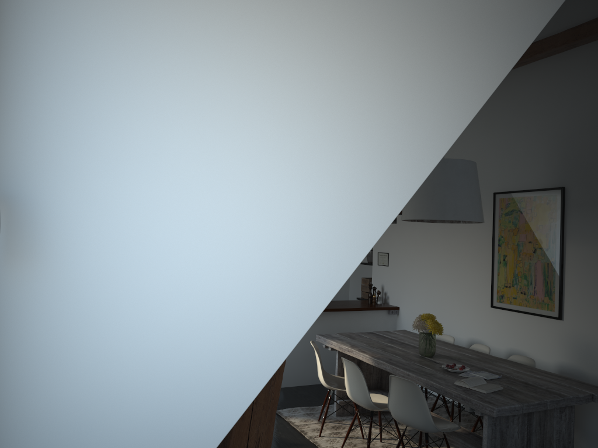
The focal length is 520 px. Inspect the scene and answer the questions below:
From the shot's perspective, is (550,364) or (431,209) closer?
(431,209)

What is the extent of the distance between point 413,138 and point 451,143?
130mm

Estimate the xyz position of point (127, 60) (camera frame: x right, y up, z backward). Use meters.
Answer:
(-0.35, 0.33, -1.05)

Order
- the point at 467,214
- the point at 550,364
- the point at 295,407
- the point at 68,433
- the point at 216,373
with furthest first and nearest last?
the point at 295,407
the point at 550,364
the point at 467,214
the point at 216,373
the point at 68,433

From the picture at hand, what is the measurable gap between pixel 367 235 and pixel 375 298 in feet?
18.8

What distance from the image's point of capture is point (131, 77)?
1053 mm

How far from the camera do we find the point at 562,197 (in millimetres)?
4597

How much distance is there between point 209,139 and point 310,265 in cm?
37

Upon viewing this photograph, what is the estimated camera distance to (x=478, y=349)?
501 cm

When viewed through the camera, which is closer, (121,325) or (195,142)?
(121,325)

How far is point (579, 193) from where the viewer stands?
177 inches

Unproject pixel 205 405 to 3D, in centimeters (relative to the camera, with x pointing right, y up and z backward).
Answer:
(-20, -39, -111)

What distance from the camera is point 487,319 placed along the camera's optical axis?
5.36 m

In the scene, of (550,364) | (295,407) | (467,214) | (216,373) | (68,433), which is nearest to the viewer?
(68,433)

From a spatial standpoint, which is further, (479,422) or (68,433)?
(479,422)

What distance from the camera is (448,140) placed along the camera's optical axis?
1.40 metres

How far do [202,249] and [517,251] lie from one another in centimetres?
456

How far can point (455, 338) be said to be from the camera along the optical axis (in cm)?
577

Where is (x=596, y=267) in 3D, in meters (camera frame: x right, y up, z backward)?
(2.48, -0.36, -4.32)

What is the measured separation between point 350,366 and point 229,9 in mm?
3461

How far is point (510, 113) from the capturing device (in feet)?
17.1

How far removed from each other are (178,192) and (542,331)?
4.56 m

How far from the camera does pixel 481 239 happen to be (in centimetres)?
549
